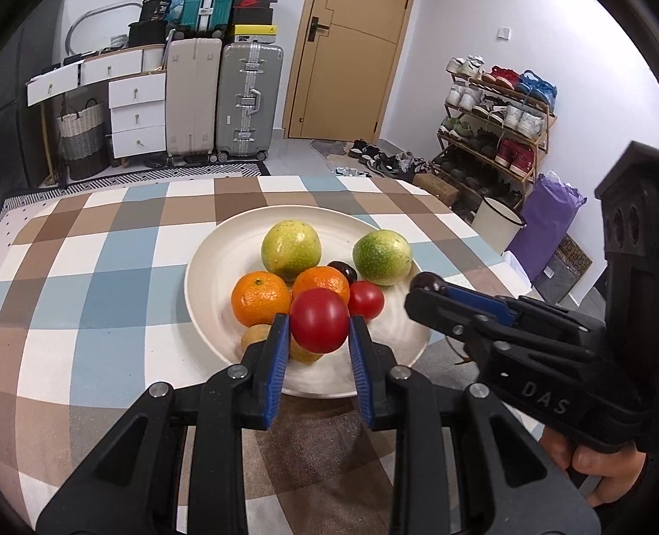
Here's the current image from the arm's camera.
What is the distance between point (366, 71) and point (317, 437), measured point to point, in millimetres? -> Estimated: 2742 mm.
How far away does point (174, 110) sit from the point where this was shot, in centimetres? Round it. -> Its depth is about 120 cm.
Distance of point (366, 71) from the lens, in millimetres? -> Estimated at 1999 mm.
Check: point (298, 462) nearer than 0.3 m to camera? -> Yep.
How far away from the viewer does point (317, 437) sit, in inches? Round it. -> 6 in.
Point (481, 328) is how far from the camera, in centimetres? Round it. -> Close to 12 cm.
